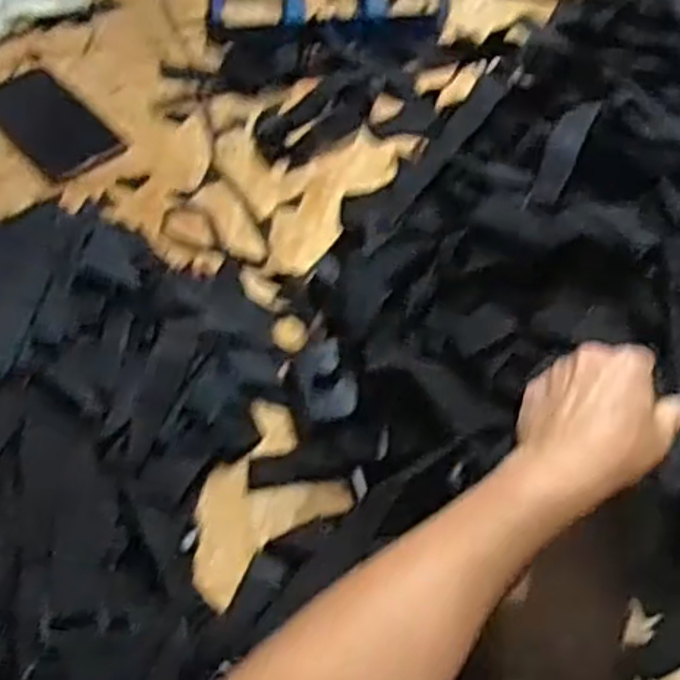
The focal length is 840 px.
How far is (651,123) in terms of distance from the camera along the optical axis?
587 mm

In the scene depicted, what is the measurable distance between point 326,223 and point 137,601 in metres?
0.375

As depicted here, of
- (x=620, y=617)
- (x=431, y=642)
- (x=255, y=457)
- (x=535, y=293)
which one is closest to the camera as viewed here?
(x=431, y=642)

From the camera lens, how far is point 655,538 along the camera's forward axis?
519 mm

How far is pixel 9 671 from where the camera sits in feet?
1.466

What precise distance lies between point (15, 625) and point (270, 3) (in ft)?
2.407

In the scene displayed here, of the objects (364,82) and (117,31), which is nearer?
(364,82)

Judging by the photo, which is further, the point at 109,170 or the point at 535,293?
the point at 109,170

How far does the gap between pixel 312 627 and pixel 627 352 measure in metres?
0.216

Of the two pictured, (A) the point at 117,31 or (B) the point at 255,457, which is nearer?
(B) the point at 255,457

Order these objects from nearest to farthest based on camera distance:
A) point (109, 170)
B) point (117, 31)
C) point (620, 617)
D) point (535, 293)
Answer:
point (620, 617) < point (535, 293) < point (109, 170) < point (117, 31)

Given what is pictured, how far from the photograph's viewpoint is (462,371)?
569 mm

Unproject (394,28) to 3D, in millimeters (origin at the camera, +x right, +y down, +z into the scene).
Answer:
(62, -338, 914)

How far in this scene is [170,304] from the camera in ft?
2.048

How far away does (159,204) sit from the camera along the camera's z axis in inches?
31.60

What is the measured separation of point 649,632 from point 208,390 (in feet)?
1.090

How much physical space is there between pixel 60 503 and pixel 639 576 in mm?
346

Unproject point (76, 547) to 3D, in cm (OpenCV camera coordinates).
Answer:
(-13.7, 11.1, 48.9)

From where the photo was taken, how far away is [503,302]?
567 mm

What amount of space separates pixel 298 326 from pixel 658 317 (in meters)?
0.291

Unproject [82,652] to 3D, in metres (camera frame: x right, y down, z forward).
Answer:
(-0.127, 0.159, 0.463)

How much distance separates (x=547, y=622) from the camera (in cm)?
51.9

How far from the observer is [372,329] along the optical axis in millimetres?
596
